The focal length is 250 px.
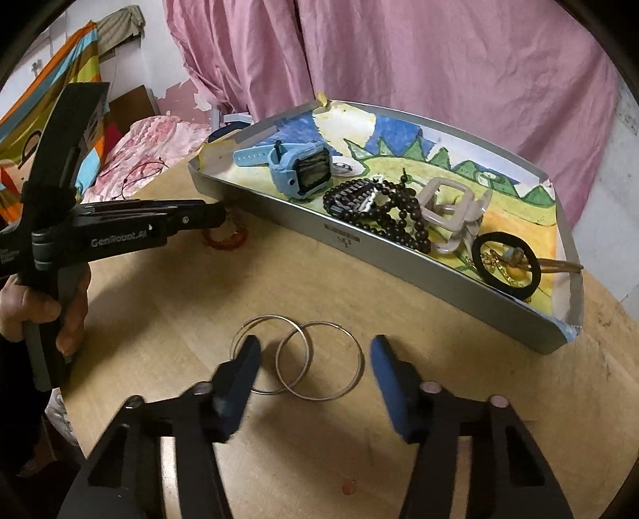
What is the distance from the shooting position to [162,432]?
0.058 metres

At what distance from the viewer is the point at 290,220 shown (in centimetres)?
16.9

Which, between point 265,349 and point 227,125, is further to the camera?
point 227,125

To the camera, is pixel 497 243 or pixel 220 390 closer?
pixel 220 390

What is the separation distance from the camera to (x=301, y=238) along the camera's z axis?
176mm

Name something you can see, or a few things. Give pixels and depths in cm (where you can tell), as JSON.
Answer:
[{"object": "tray", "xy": [399, 256], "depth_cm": 12.7}, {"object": "striped clip", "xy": [356, 196], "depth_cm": 17.4}, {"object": "table", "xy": [168, 304], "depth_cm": 15.2}, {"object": "gold chain", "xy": [491, 262]}, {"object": "blue watch", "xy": [296, 172], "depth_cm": 17.4}]

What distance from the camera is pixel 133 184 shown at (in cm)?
90.4

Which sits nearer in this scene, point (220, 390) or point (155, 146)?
point (220, 390)

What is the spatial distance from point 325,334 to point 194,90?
186.2cm

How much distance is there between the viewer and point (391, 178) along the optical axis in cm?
21.3

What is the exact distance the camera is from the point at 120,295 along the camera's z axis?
0.523ft

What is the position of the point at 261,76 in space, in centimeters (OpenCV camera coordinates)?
(-16.5, -61.2, 54.6)

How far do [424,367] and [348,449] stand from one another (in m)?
0.058

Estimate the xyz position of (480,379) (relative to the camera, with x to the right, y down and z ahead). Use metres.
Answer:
(0.092, 0.057, 0.107)

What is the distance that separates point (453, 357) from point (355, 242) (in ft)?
0.290

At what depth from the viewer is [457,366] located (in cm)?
11.3

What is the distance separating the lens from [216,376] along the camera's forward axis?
80mm

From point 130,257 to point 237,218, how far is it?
4.50 inches
